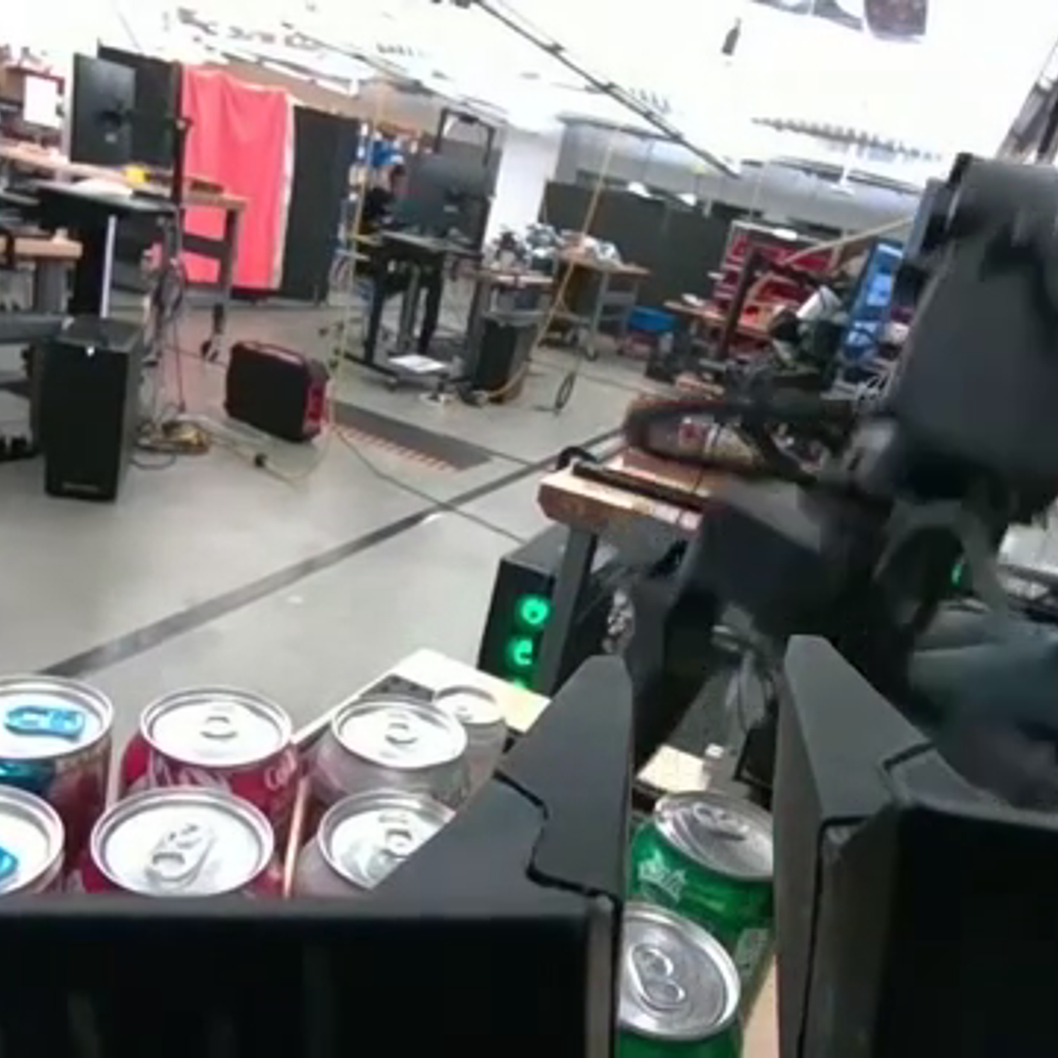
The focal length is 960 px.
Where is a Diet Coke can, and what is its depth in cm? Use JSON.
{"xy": [216, 730], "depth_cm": 35.7}
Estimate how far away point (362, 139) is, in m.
5.637
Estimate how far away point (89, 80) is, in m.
3.793
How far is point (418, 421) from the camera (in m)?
5.425
